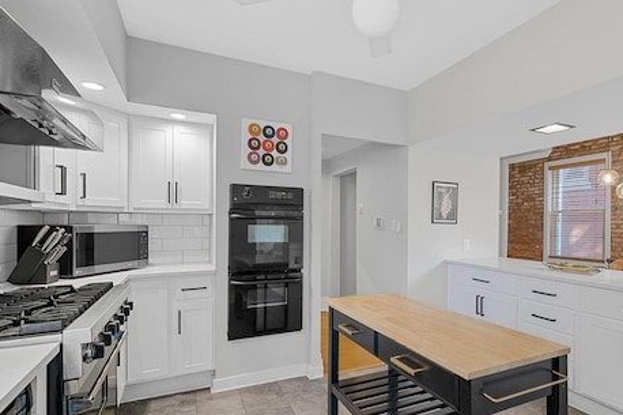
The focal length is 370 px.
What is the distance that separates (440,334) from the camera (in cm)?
147

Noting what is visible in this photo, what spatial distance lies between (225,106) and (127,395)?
94.1 inches

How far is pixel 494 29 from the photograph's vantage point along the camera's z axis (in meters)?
2.52

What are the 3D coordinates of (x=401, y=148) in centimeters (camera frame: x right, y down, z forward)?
(98, -61, 384)

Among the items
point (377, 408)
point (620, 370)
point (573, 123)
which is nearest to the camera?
point (377, 408)

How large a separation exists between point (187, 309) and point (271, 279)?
692mm

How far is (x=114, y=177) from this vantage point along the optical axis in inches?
119

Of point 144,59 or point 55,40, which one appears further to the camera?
point 144,59

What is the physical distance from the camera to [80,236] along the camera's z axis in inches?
105

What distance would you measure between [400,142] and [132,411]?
3.25 m

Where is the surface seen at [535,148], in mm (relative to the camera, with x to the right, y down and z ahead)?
(2360, -611, 3660)

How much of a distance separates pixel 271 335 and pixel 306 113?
79.4 inches

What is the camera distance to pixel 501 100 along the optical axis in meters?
2.62

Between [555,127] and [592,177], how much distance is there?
11.0 feet

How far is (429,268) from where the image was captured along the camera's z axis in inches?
148

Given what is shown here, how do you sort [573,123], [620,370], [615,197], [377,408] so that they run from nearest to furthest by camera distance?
[377,408]
[620,370]
[573,123]
[615,197]

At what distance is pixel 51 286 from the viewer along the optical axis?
7.55 feet

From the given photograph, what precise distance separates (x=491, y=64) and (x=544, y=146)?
1.34 m

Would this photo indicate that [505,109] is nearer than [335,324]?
No

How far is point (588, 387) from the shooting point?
7.67 feet

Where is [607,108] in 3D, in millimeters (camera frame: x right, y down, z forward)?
(2005, -670, 2322)

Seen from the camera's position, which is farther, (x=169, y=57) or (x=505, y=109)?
(x=169, y=57)

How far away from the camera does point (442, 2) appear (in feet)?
7.39
